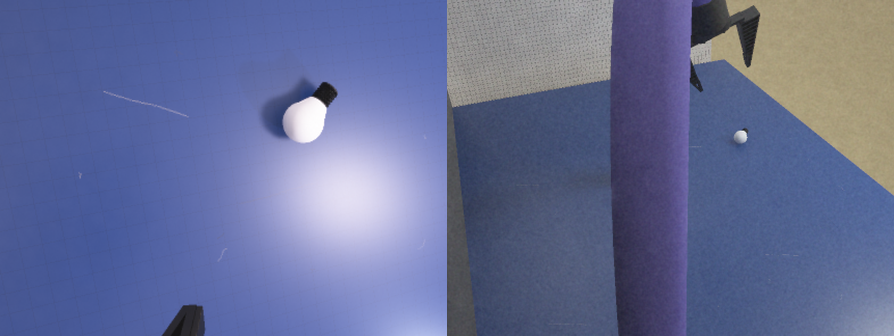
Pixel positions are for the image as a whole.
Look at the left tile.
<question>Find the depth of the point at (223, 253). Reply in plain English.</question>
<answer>The camera is separated from the point at (223, 253) by 34.5 cm.</answer>
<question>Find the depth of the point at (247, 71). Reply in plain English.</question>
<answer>The camera is separated from the point at (247, 71) by 34.0 cm.</answer>
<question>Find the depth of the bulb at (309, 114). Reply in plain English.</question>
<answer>The camera is separated from the bulb at (309, 114) by 32.6 cm.</answer>
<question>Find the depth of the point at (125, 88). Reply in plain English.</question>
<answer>The camera is separated from the point at (125, 88) by 32.0 cm.</answer>
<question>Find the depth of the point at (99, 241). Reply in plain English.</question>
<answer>The camera is separated from the point at (99, 241) by 32.2 cm.</answer>
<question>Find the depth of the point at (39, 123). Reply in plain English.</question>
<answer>The camera is separated from the point at (39, 123) by 30.8 cm.</answer>
